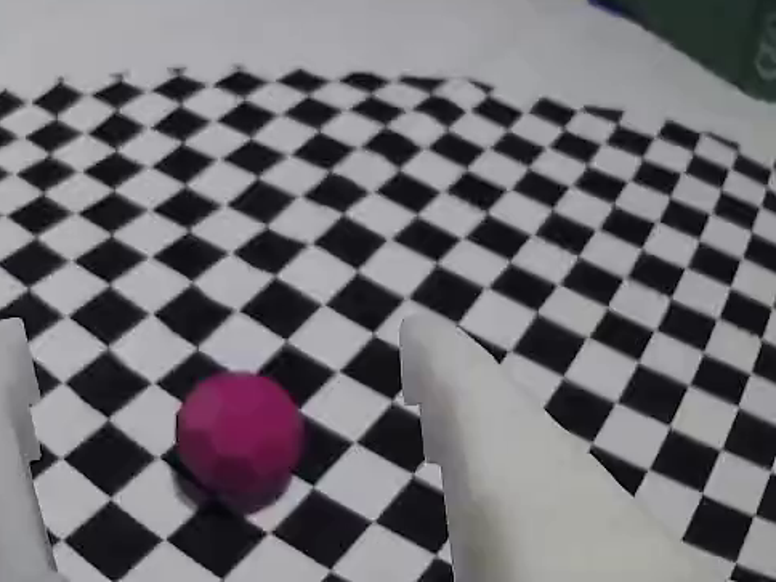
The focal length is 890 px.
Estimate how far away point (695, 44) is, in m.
0.448
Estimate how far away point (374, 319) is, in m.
0.284
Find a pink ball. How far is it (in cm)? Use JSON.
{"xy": [239, 435], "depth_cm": 21.1}
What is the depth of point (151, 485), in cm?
22.7
